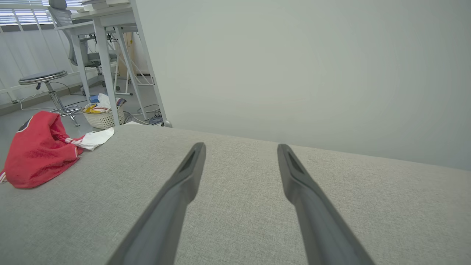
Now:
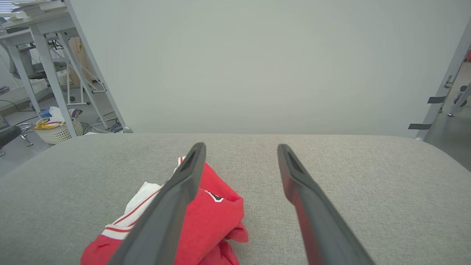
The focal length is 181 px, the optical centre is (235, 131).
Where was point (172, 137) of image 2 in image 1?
[216, 138]
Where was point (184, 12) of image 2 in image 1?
[242, 14]
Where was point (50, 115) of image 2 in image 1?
[98, 101]
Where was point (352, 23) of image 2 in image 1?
[430, 37]
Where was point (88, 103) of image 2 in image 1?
[131, 94]
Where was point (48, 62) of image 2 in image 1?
[104, 53]
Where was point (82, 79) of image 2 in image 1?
[130, 72]
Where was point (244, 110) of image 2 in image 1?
[288, 119]
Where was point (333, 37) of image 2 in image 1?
[404, 51]
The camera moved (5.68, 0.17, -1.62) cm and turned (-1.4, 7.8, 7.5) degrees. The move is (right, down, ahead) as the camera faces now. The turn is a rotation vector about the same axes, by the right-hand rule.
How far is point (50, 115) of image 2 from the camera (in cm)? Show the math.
In image 1: (98, 101)
Lens distortion: too large to triangulate
Depth ≈ 135.5 cm
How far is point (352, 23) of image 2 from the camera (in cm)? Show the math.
In image 1: (430, 37)
Lens distortion: too large to triangulate
Depth ≈ 45.8 cm
